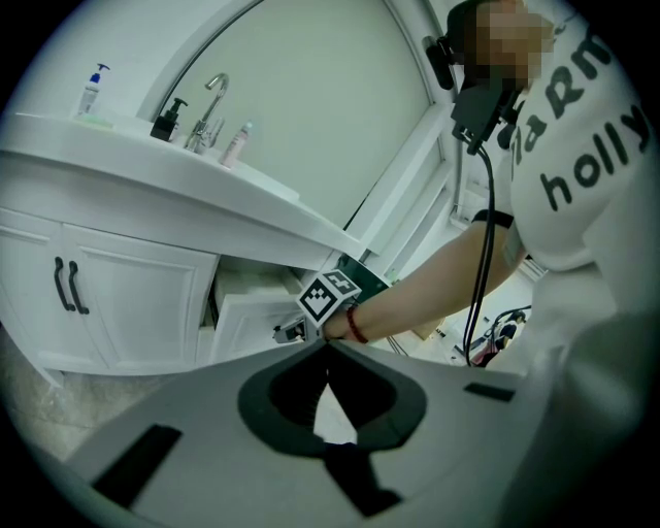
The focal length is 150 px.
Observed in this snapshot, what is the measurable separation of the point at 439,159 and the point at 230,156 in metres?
2.764

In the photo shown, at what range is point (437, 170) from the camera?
1883mm

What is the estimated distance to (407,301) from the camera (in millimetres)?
191

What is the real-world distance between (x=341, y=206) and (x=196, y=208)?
126.5 centimetres

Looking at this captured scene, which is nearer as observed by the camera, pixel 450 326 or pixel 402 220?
pixel 402 220

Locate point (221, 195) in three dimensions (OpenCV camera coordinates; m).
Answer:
(-0.148, -0.095, 0.181)

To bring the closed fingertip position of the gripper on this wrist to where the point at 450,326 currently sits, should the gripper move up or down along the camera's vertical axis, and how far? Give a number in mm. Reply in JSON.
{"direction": "down", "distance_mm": 1302}

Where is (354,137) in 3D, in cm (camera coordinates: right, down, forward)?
(19.6, -93.5, 95.2)

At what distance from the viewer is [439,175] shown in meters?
1.869

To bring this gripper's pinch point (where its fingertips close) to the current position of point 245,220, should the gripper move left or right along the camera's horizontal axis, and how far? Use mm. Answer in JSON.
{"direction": "left", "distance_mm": 154}

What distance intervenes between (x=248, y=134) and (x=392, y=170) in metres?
1.358

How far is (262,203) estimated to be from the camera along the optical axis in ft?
0.739

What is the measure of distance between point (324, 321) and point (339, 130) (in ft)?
3.878

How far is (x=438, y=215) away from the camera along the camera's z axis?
244.7cm

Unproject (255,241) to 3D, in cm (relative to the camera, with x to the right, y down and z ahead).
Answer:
(-14.5, -4.4, 29.3)

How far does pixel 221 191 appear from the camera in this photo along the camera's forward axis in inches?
6.99

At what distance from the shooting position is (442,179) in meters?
1.846

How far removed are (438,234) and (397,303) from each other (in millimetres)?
3975

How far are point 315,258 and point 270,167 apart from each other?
710 millimetres

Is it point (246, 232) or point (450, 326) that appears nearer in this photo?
point (246, 232)

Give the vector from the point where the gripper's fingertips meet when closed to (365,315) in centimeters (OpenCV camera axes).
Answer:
(4.8, 2.3, 11.1)

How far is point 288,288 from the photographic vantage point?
1.728 feet

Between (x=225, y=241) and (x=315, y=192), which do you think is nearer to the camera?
(x=225, y=241)

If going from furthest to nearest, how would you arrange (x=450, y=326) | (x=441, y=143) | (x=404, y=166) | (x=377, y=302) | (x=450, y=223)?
(x=450, y=223) > (x=450, y=326) > (x=441, y=143) > (x=404, y=166) > (x=377, y=302)

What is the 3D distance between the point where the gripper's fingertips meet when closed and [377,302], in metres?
0.125

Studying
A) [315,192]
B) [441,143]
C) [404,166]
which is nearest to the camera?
[315,192]

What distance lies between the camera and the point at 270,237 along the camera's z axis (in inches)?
12.18
